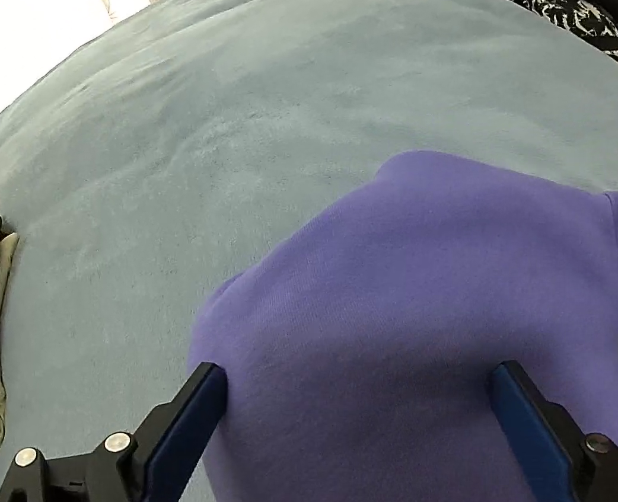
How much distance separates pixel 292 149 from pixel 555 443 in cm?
25.4

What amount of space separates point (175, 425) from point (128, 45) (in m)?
0.731

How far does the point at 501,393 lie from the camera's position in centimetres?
9.5

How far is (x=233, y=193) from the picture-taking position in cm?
26.1

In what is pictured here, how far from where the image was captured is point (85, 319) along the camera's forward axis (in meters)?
0.226

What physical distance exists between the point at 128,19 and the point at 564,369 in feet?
3.479

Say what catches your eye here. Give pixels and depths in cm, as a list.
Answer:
- patterned cloth (586, 19): 44.2 cm
- pale blue blanket (238, 105): 32.7 cm
- purple garment (446, 283): 12.4 cm

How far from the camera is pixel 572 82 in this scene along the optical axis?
0.860ft

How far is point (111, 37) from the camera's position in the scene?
26.29 inches

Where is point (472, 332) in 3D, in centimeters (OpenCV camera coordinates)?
(5.5, 2.8, 11.3)

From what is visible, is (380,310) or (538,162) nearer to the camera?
(380,310)

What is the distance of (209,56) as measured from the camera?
41.0cm

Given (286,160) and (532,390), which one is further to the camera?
(286,160)

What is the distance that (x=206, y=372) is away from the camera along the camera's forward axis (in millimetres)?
110

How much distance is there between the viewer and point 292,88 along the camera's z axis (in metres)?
0.323

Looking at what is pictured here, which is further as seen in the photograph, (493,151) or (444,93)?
(444,93)

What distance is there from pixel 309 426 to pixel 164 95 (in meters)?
0.403

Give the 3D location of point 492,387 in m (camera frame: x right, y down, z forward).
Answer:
(0.058, 0.044, 0.101)
